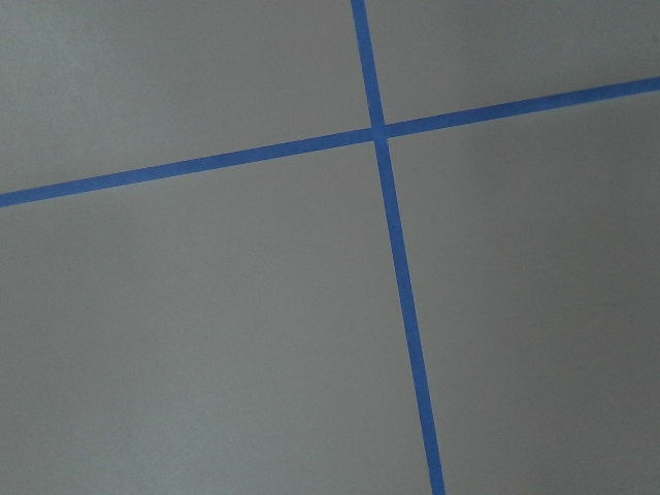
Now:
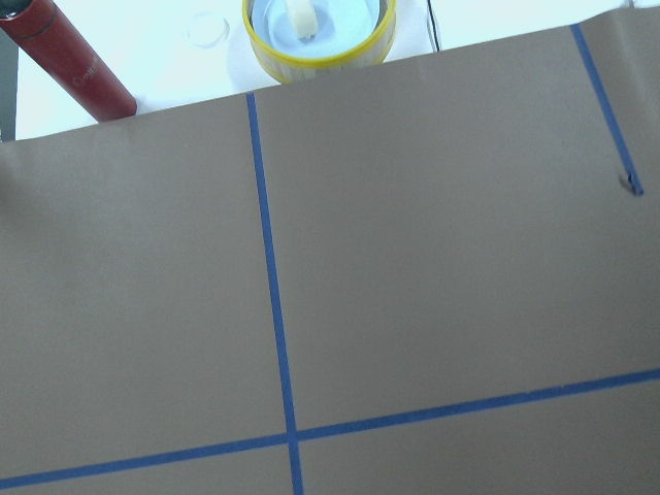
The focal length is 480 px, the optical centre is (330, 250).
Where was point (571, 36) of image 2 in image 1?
out of view
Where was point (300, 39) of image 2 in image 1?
out of view
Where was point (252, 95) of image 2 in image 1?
out of view
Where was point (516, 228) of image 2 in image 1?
out of view
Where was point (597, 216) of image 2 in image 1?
out of view
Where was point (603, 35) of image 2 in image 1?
out of view
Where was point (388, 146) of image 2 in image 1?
out of view
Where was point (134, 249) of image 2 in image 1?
out of view
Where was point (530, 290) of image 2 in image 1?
out of view
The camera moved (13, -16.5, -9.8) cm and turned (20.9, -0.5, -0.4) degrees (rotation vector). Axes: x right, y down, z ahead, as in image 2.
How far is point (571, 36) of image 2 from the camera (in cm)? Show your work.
In image 1: out of view, so can't triangulate
Estimated depth ≈ 55.9 cm
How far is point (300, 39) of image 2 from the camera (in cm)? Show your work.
In image 1: out of view, so can't triangulate
Estimated depth ≈ 59.3 cm
